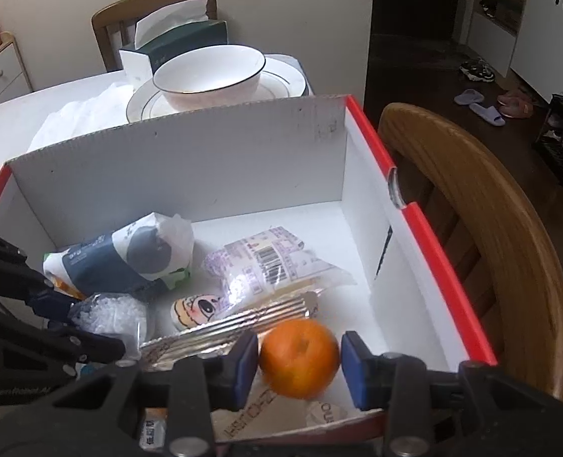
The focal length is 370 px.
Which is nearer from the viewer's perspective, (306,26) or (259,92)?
(259,92)

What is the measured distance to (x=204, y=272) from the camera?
0.292m

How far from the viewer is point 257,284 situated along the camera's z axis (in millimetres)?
208

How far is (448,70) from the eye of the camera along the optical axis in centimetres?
225.1

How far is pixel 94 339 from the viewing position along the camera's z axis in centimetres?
18.9

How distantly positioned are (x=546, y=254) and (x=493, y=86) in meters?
2.418

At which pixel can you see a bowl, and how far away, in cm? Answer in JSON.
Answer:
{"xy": [209, 78], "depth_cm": 39.0}

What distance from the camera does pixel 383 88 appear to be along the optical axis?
6.696ft

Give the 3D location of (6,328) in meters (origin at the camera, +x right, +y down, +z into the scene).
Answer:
(-0.126, 0.042, 0.132)

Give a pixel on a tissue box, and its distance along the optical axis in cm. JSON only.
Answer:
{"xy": [179, 40], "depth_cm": 47.5}

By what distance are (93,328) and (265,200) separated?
179 millimetres

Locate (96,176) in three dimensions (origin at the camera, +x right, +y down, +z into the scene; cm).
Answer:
(-14.9, -4.4, 27.4)

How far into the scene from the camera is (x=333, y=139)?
28.7 centimetres

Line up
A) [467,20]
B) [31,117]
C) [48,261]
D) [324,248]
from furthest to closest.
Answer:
[467,20] → [31,117] → [324,248] → [48,261]

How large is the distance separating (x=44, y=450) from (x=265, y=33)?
1333 millimetres

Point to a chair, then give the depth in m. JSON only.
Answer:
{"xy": [485, 221], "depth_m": 0.334}

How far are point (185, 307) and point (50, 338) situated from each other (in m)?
0.091

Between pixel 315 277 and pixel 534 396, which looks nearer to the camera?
pixel 534 396

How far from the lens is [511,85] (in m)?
2.034

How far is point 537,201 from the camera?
4.582 ft
